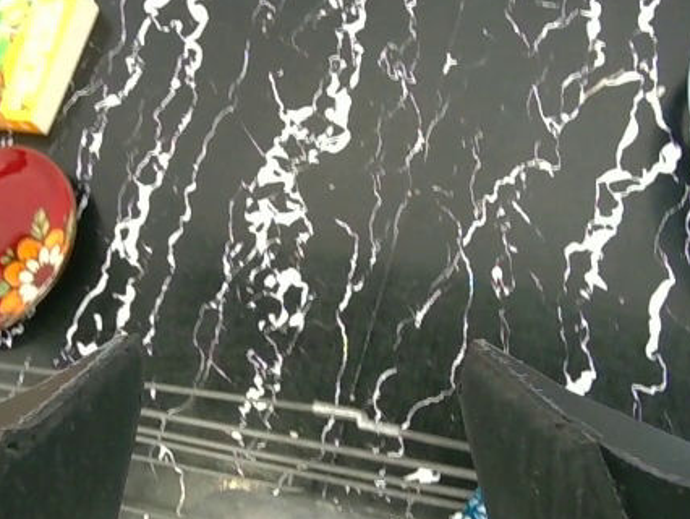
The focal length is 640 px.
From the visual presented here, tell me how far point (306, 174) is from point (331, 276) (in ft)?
0.263

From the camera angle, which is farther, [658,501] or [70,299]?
[70,299]

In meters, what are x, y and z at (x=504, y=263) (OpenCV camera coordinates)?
(0.100, 0.003, 0.408)

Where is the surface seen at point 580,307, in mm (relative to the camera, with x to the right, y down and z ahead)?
(141, 29, 390)

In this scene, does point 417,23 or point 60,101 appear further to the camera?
point 60,101

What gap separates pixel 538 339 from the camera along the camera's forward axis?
0.388 meters

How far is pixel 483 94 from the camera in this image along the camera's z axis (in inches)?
17.85

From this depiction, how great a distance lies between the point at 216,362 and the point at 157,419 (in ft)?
0.175

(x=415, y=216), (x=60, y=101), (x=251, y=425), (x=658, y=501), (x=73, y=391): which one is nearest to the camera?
(x=658, y=501)

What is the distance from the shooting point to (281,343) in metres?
0.414

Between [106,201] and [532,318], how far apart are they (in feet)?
1.048

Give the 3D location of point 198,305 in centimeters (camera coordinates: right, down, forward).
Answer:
(-10.2, 3.2, 43.4)

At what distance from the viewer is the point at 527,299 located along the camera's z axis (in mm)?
398

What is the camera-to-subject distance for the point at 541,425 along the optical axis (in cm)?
10.0

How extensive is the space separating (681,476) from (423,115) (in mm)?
403

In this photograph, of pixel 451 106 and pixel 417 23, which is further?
pixel 417 23

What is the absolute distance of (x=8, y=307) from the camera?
0.448 metres

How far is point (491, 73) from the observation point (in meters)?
0.458

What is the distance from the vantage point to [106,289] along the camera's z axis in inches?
17.76

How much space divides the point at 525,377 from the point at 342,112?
37.7 cm

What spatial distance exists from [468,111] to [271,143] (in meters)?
0.143

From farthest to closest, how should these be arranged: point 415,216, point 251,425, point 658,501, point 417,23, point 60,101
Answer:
point 60,101 → point 417,23 → point 415,216 → point 251,425 → point 658,501

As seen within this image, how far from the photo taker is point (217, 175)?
468 millimetres
